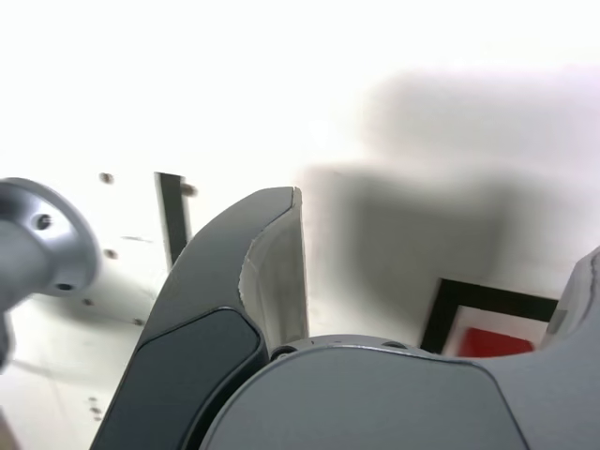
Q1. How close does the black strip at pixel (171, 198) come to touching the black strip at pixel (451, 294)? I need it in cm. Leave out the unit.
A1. 17.4

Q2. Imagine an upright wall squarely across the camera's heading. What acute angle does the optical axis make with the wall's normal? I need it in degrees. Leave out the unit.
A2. 59

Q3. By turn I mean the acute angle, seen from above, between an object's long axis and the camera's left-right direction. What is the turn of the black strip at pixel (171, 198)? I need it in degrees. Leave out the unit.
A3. 88

